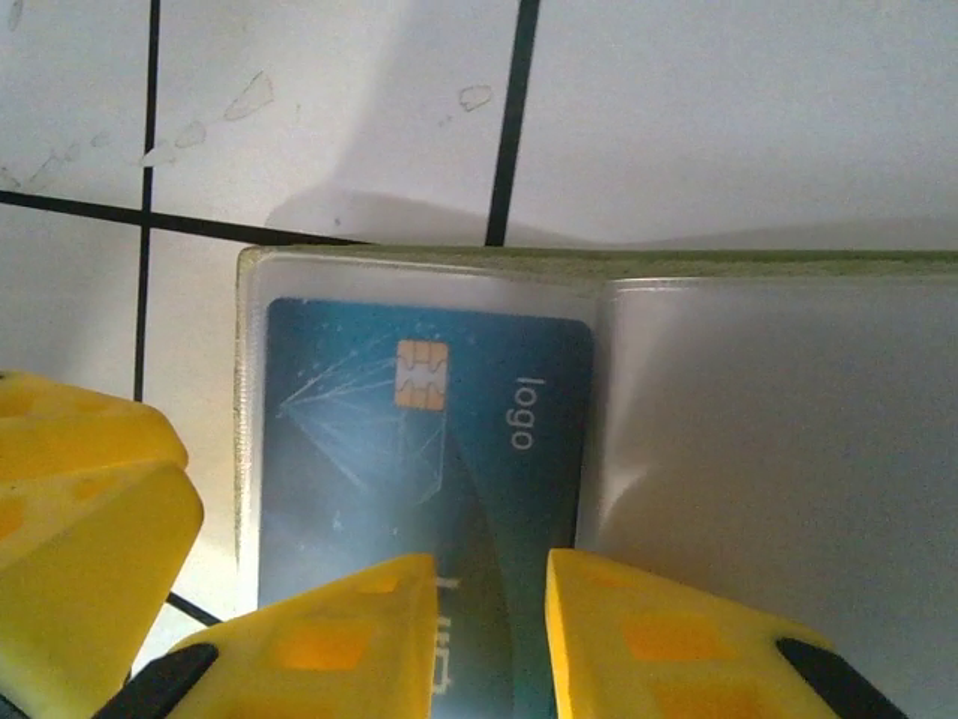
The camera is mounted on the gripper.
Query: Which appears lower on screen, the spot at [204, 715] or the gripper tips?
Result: The spot at [204, 715].
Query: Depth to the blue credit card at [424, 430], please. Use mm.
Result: 102 mm.
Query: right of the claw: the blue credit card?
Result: No.
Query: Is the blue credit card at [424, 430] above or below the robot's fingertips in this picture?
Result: Above.
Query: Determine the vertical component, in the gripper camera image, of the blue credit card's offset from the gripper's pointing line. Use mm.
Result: Up: 17 mm.
